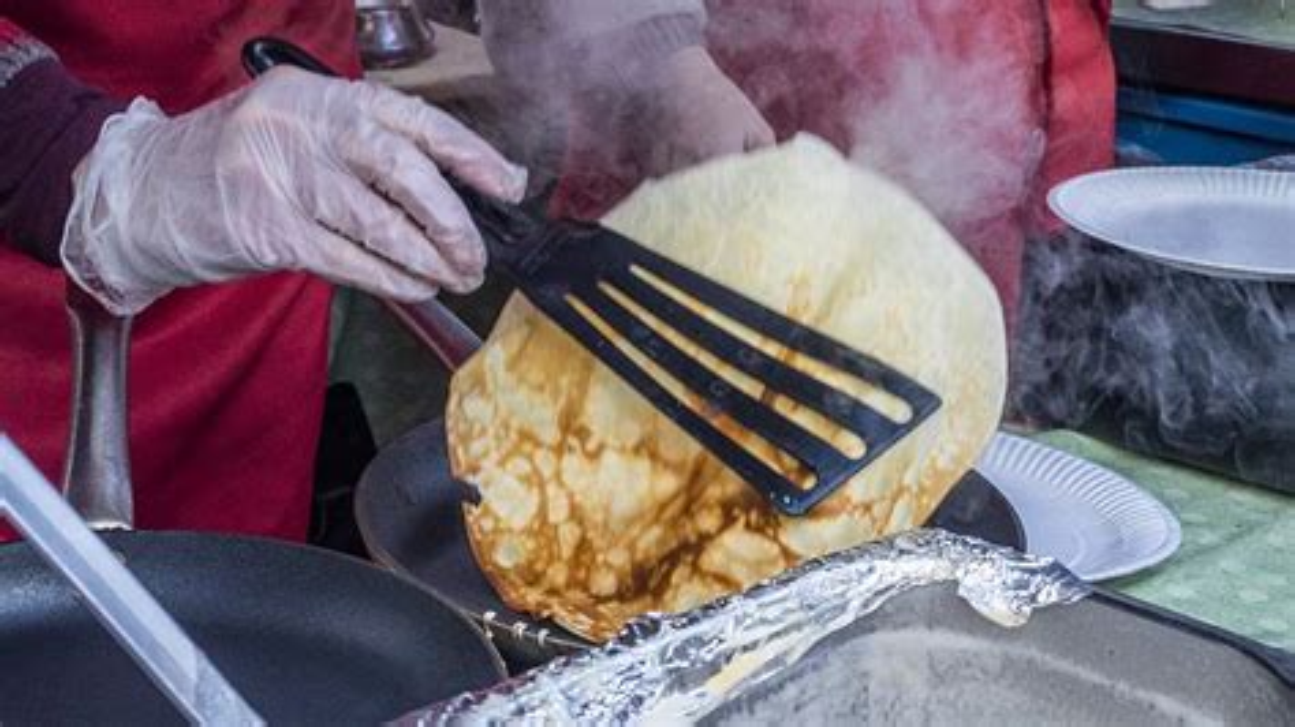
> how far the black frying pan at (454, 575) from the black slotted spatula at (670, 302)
~0.168 meters
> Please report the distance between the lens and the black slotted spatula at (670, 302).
Roughly 0.999 meters from the viewpoint.
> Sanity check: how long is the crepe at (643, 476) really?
Roughly 0.225 meters.
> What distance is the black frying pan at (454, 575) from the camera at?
The black frying pan at (454, 575) sits about 1.094 meters away.
